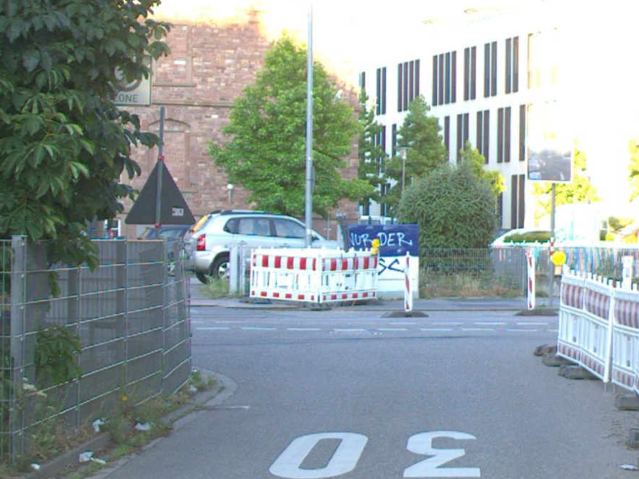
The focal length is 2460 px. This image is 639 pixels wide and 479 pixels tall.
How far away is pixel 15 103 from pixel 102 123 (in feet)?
5.44

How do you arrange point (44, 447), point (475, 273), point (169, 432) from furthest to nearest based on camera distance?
point (475, 273), point (169, 432), point (44, 447)

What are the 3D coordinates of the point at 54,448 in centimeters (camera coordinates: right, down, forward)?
(-173, 136, 1618)

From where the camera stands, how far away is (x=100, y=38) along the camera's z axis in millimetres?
16489

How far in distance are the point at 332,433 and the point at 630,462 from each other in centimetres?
331

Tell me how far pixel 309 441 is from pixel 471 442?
49.4 inches

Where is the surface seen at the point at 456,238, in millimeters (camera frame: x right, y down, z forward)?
(3120, -24, 55861)

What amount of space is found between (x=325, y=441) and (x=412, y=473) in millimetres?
2799

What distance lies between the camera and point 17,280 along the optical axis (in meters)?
15.7

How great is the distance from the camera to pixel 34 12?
16.2 metres

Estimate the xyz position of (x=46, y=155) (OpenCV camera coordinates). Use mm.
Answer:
(-1713, -526, 15618)

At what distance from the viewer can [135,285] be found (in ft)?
65.5

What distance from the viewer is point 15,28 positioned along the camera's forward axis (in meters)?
16.0

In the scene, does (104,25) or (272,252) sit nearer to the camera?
(104,25)

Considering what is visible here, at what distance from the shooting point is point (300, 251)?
5045 centimetres

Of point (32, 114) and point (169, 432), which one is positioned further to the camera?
point (169, 432)

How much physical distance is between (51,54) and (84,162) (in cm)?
84

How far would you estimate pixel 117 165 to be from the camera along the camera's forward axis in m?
17.2

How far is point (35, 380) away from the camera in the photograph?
15705 millimetres

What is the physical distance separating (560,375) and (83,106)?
1171 centimetres

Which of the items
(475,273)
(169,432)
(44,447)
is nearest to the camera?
(44,447)

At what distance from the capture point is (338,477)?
15978 mm
